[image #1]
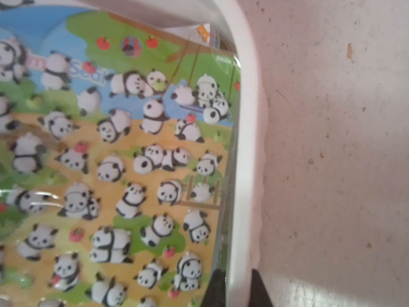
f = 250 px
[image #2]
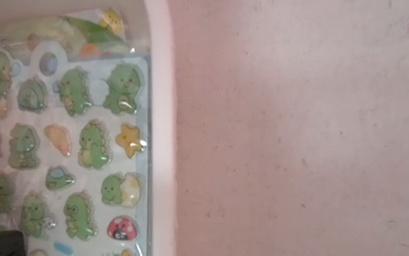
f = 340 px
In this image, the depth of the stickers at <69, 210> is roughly 6.0 in.
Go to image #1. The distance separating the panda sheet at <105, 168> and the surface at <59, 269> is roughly 1.6 in.
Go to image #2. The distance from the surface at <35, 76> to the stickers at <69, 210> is 2.5 in.
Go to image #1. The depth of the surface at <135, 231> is 4.6 in.
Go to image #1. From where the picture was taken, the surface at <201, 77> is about 4.7 in away.
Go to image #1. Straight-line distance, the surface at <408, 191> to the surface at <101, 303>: 5.6 in.
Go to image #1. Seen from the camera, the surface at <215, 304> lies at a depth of 3.1 in.
